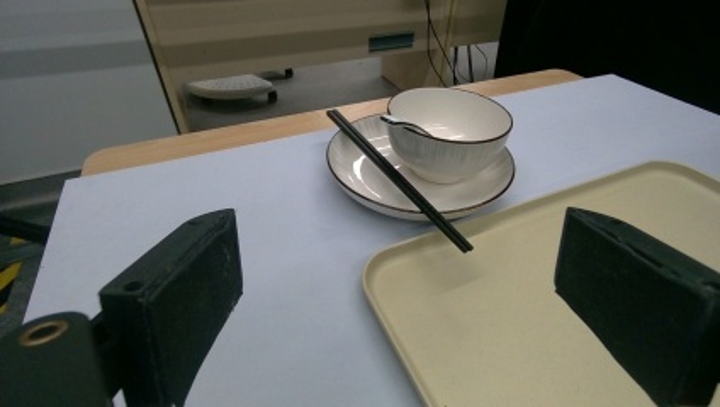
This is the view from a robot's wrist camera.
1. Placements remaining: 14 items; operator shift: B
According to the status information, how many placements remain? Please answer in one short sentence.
There are 14 items remaining to be placed.
2. Along the viewing direction, how far away is the chopsticks at [399, 180]?
31.4 cm
3. What's the distance between the spoon at [406, 126] and the bowl at [450, 131]?
10.9 cm
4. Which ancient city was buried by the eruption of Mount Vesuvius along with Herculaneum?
Pompeii
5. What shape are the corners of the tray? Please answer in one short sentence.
The corners of the tray are rounded.
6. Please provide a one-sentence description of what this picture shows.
The picture shows a pale table holding a bowl on a plate, a pair of dark chopsticks and a beige tray, with two dark gripper fingers in the foreground.
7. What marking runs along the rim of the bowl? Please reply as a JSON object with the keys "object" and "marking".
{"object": "bowl", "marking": "thin dark line"}
8. what is distance between pixel [562, 195] and the plate at [360, 170]
19.6 cm
9. Of the spoon at [406, 126] and the plate at [360, 170], which sits deeper in the scene?
the plate
